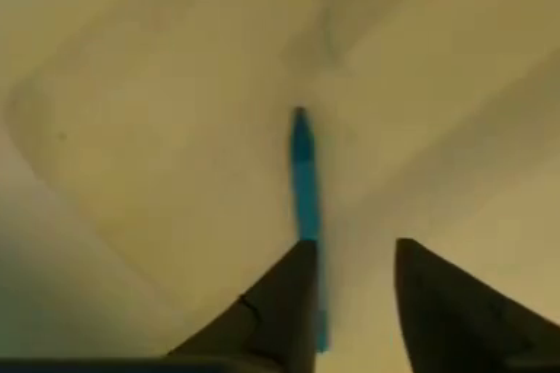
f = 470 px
Gripper needs to go left or right to reach the blue-green pen near x=304, y=191?
=> Left.
Along the gripper's pointing direction, how far is the fingertip plane from the blue-green pen near x=304, y=191?
=> 3.3 centimetres.
